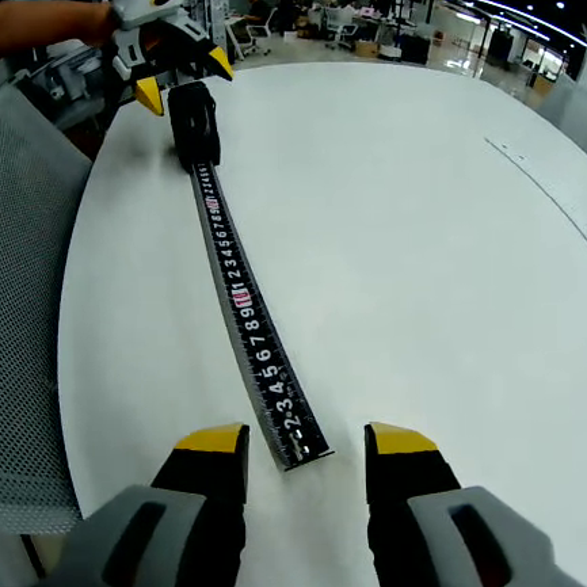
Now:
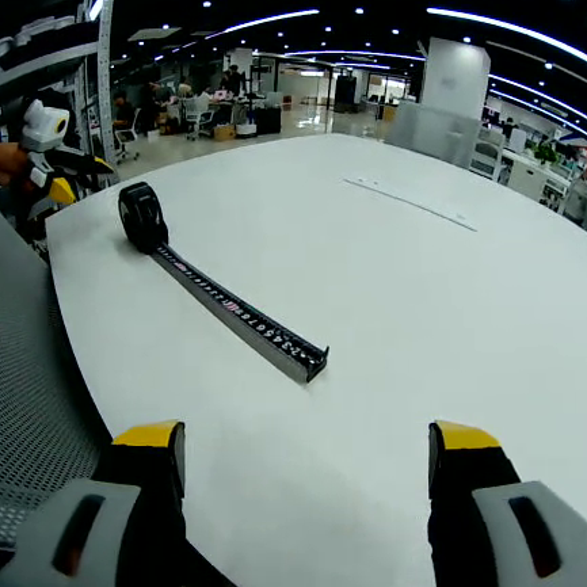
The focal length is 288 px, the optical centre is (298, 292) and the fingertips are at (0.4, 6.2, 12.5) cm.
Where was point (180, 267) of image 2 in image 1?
[214, 204]
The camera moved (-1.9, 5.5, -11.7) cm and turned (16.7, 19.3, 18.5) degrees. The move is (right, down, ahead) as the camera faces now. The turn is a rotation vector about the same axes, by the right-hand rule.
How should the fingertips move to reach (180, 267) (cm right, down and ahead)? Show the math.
Match in image 1: (214, 204)
Lens distortion: small
With the camera's turn undone = (214, 204) rotated by (-16.7, -19.3, -18.5) degrees = (84, 335)
Parallax in x = 84 - 180 = -96 px
Pixels from centre = 84 - 298 = -214 px
Depth = (focal length * move right - pixels from centre * move ahead) / parallax = (288 * (-1.9) - (-214) * (-11.7)) / (-96) = (-547.2 - 2503.8) / (-96) = -3051 / (-96) = 31.8 cm
Right of the camera ≈ -13.8 cm
Down from the camera ≈ -2.9 cm
Offset = (right, down, depth) - fingertips = (-13.8, -2.9, 31.8) - (0.4, 6.2, 12.5) = (-14.2, -9.1, 19.3) cm
Between the fingers? no
